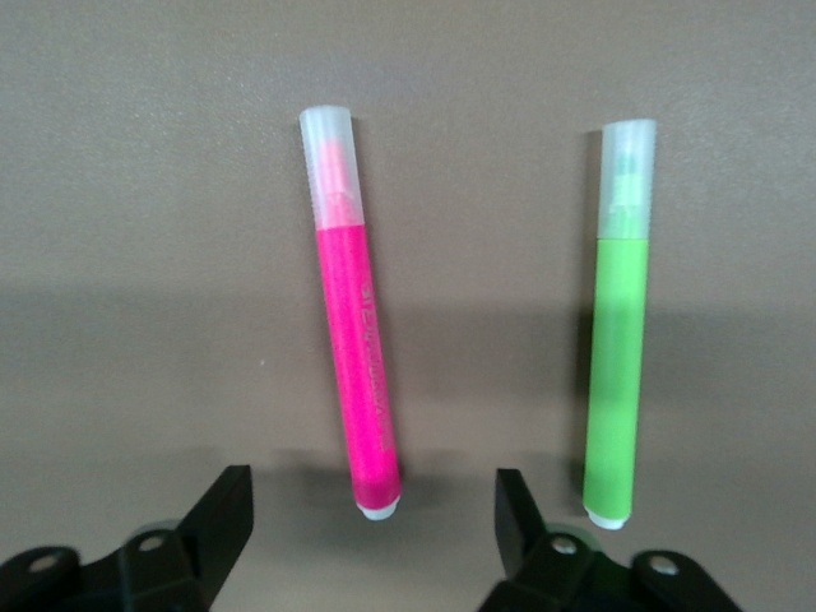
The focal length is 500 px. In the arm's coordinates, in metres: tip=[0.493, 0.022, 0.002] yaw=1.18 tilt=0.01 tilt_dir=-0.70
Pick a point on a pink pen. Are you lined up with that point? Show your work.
Pink pen: at (324, 124)
Spot straight below the gripper: (378, 487)
Offset right in the image: about -0.013 m
Offset up in the image: about 0.115 m
Image right, in the arm's axes = (cos(yaw), sin(yaw)) = (cos(1.18), sin(1.18)) = (0.381, 0.925)
Image up, in the arm's axes = (-sin(yaw), cos(yaw)) = (-0.925, 0.381)
Move = offset right * image right + offset up * image up = -0.013 * (0.381, 0.925) + 0.115 * (-0.925, 0.381) = (-0.111, 0.032) m
New position = tip + move = (0.493, 0.022) + (-0.111, 0.032) = (0.382, 0.054) m
Distance to move = sqrt((-0.111)^2 + 0.032^2) = 0.116 m
Lined up (within 0.02 m)? 0.116 >= 0.02, so no
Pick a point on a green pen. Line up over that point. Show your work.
Green pen: at (627, 158)
Spot straight below the gripper: (378, 487)
Offset right in the image: about 0.077 m
Offset up in the image: about 0.104 m
Image right, in the arm's axes = (cos(yaw), sin(yaw)) = (cos(1.18), sin(1.18)) = (0.381, 0.925)
Image up, in the arm's axes = (-sin(yaw), cos(yaw)) = (-0.925, 0.381)
Move = offset right * image right + offset up * image up = 0.077 * (0.381, 0.925) + 0.104 * (-0.925, 0.381) = (-0.067, 0.111) m
New position = tip + move = (0.493, 0.022) + (-0.067, 0.111) = (0.426, 0.133) m
Distance to move = sqrt((-0.067)^2 + 0.111^2) = 0.130 m
Already lined up (within 0.02 m)? 0.130 >= 0.02, so no
